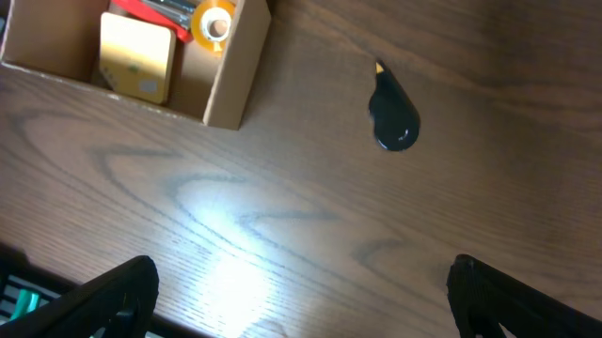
The gripper's remaining advance to be level with the yellow tape roll is 29.5 centimeters.
The gripper is lined up with the yellow tape roll once it moves 8.9 centimeters to the left and 7.4 centimeters up.
